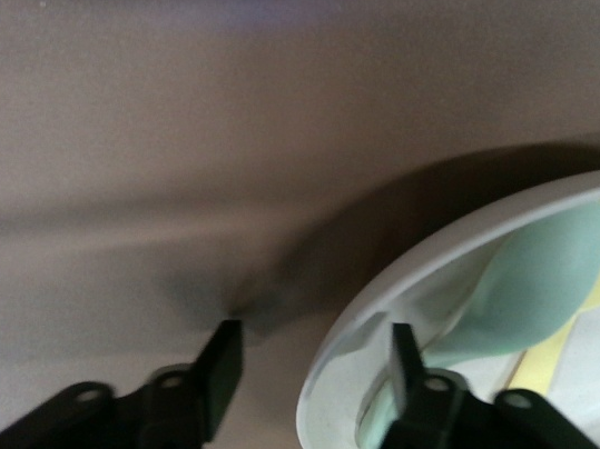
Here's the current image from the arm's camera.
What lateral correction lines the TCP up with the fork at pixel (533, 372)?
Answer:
Approximately 97mm to the right.
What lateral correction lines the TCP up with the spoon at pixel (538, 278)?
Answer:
Approximately 65mm to the right.
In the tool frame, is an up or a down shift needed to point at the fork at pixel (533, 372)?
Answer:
It's down in the gripper's frame.
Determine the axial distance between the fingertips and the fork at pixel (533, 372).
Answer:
About 29mm along the axis.
